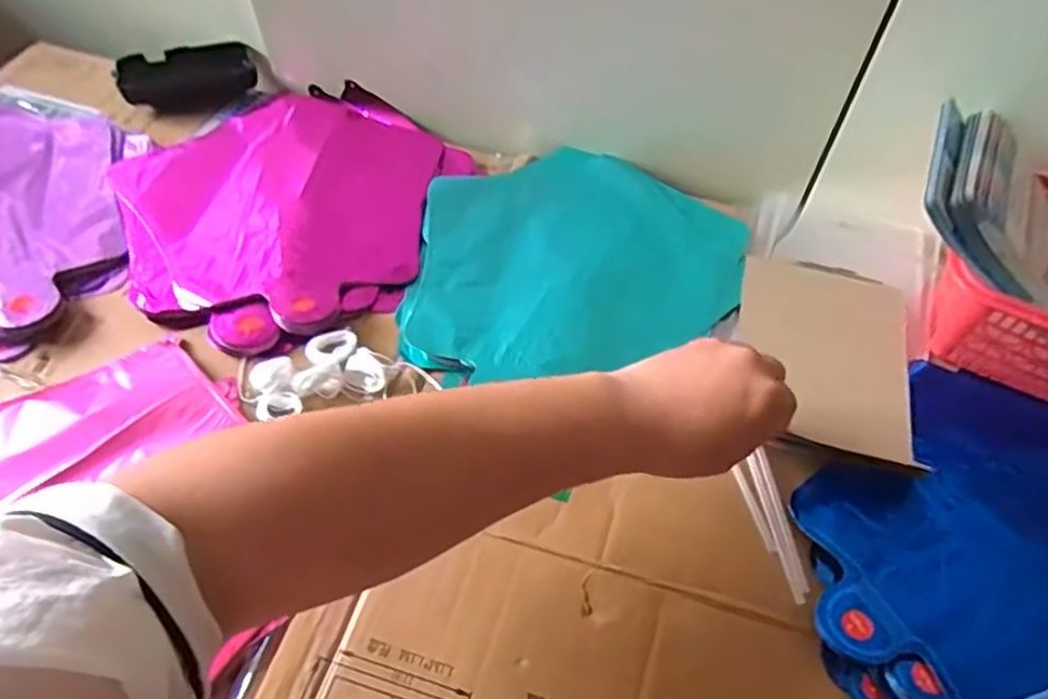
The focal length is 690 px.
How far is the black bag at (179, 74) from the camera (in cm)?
59.1
